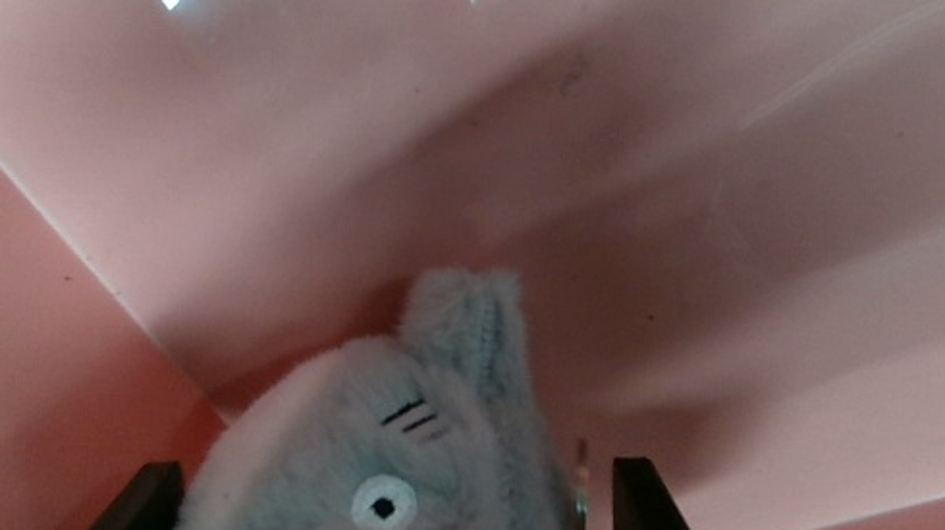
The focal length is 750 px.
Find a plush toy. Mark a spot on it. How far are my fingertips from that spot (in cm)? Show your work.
Where the fingertips would meet: pixel (399, 474), depth ~ 16.4 cm
Plush toy: pixel (377, 517), depth ~ 12.3 cm
Ahead = object depth - fingertip depth = 12.3 - 16.4 = -4.1 cm
Right of the fingertips ~ -0.1 cm
Down from the fingertips ~ -0.8 cm
Straight-line distance = sqrt(ahead**2 + right**2 + down**2) = sqrt((-4.1)**2 + (-0.1)**2 + (-0.8)**2) = 4.2 cm
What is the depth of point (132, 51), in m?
0.141
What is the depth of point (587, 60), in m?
0.132
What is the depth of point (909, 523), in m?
0.174
